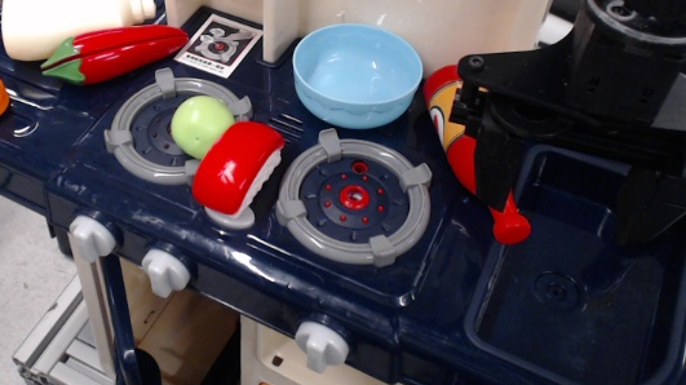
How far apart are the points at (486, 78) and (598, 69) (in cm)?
3.9
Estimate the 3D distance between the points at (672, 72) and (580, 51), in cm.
2.8
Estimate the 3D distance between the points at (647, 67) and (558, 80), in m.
0.036
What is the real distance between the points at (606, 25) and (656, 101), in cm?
3.9
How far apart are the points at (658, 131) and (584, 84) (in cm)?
3.1
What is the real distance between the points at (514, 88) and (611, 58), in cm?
3.7
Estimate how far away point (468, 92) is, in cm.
28.7
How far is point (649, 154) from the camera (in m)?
0.277
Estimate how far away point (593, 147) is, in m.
0.284
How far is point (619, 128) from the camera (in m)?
0.261
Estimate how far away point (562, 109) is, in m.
0.267
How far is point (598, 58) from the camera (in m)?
0.245
